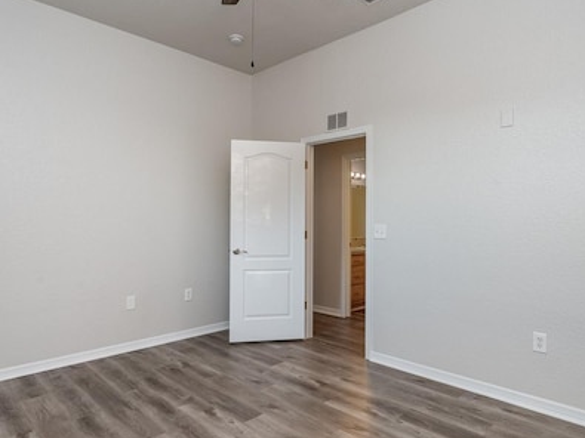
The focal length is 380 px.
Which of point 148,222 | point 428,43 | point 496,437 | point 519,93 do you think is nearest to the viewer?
point 496,437

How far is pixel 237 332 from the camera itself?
4.00 metres

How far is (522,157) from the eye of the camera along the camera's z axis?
103 inches

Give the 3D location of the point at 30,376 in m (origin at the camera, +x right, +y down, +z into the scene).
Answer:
(-2.13, 1.29, 3.18)

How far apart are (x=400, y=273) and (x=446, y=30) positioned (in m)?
2.03

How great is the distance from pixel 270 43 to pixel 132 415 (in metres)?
3.52

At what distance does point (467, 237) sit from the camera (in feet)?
9.46

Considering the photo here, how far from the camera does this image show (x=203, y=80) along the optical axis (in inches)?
175

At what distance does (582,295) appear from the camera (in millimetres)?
2350

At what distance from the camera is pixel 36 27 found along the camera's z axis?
3.35 metres

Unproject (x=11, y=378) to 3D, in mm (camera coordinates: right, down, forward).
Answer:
(-2251, 1284, 3139)

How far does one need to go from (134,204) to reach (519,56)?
11.7ft

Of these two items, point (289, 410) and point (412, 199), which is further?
point (412, 199)

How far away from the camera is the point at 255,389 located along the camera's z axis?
287 centimetres

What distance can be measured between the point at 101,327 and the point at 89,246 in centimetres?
77

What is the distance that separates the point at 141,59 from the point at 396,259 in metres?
3.20

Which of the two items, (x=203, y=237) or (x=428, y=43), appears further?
(x=203, y=237)

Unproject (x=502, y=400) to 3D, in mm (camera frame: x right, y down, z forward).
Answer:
(1515, 1303, 2642)

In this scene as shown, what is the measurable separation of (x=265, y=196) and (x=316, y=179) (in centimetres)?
158

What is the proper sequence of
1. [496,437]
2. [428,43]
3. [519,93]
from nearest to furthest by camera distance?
[496,437] < [519,93] < [428,43]

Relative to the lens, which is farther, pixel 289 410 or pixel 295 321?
pixel 295 321

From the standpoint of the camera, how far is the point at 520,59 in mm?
2648

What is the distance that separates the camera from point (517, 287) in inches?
103
